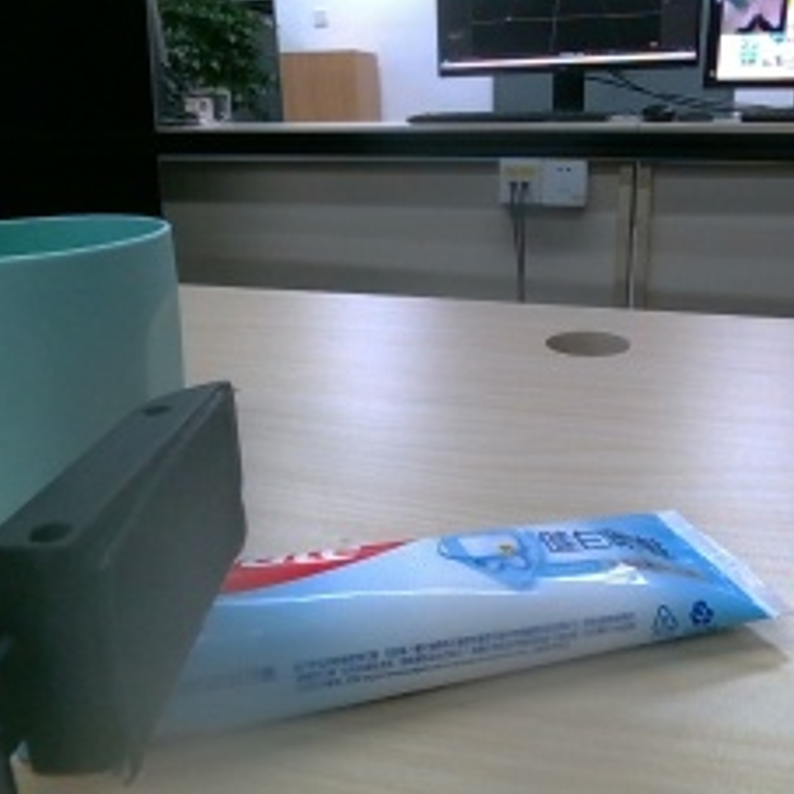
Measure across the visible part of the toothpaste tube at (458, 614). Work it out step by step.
True size: about 3.6 cm
Edge pixels: (444, 536), (470, 677)
Size in the image = sqrt((470 - 444)^2 + (677 - 536)^2) = 143 px
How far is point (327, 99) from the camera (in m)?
2.577
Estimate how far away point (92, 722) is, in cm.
6.5
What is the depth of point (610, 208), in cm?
143.5
